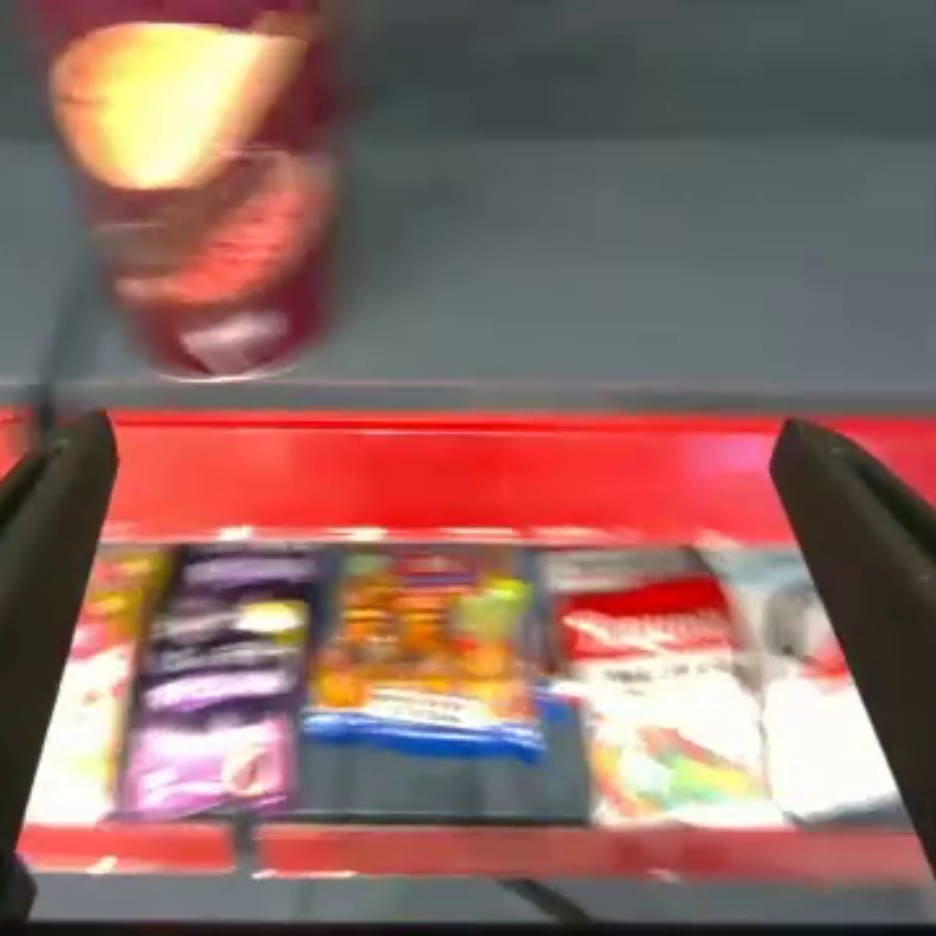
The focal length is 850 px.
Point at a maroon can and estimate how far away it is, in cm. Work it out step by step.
Location: (196, 180)
Edge pixels: (87, 189), (336, 189)
Span in the image = 336 - 87 = 249 px
Physical span ≈ 6.4 cm
Distance = focal length · physical span / span in the image = 850 · 6.4 / 249 = 21.8 cm
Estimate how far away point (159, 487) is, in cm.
25.4
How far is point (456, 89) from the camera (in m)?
0.357
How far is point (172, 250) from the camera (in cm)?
21.5
